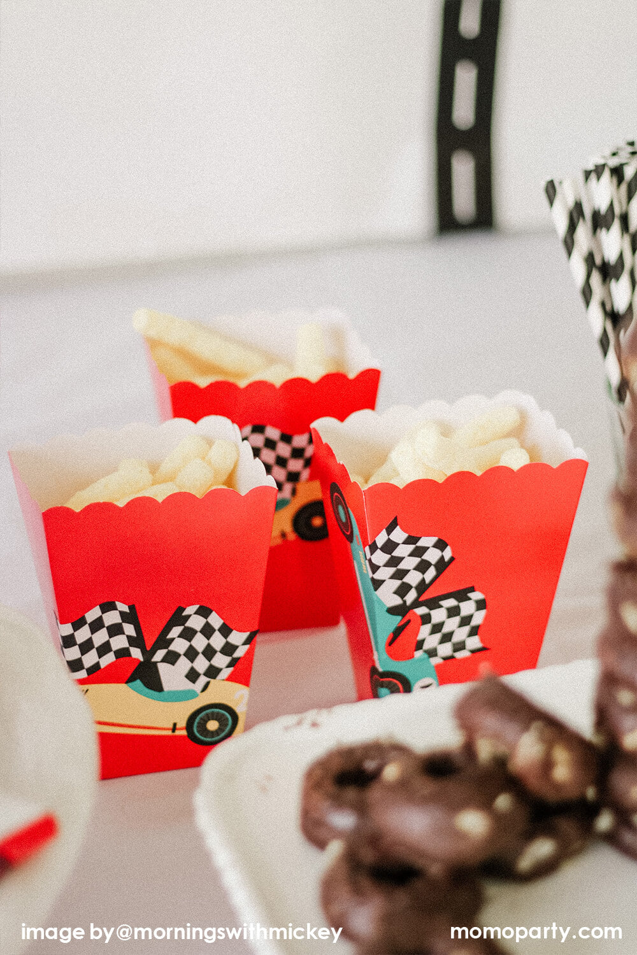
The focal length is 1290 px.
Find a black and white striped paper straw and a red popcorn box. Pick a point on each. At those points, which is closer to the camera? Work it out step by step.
Black and white striped paper straw: pixel (586, 270), depth ≈ 54.9 cm
Red popcorn box: pixel (150, 591), depth ≈ 46.3 cm
Depths: 46.3 < 54.9
Closer to the camera: red popcorn box
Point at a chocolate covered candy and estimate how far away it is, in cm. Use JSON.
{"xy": [445, 811], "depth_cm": 34.5}
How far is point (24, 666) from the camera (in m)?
0.38
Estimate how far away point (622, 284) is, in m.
0.54
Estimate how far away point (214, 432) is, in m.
0.52
